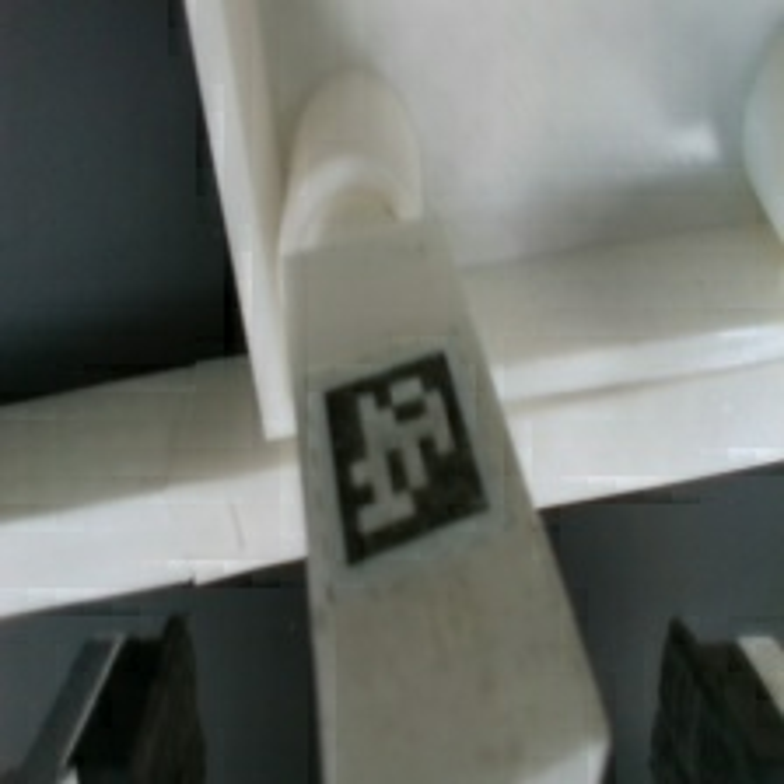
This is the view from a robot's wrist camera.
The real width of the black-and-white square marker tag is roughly 2cm.
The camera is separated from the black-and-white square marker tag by 8cm.
